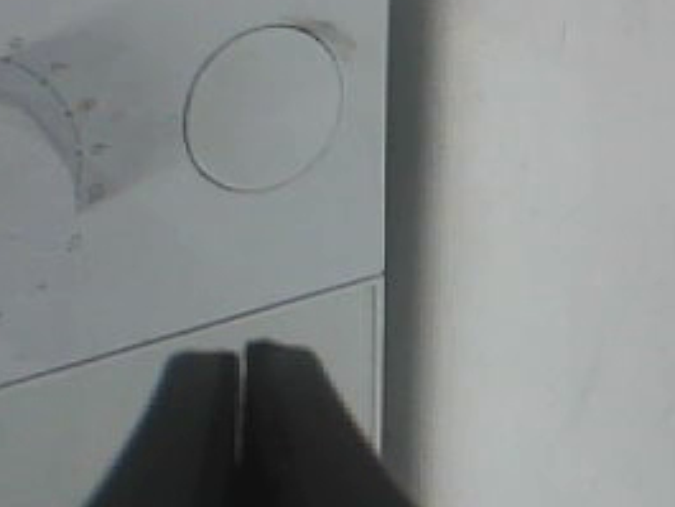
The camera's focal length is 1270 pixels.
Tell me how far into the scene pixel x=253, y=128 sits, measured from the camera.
9.8 in
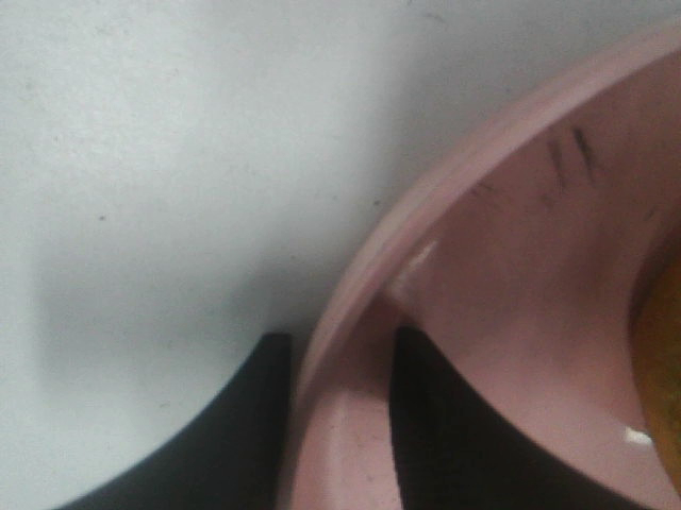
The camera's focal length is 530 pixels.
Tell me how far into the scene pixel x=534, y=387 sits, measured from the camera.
5.0 in
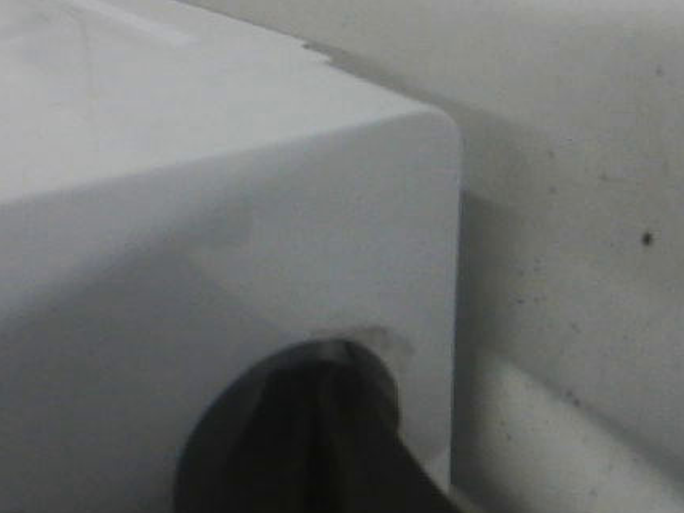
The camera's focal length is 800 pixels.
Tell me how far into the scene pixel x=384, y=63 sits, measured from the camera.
5.7 in
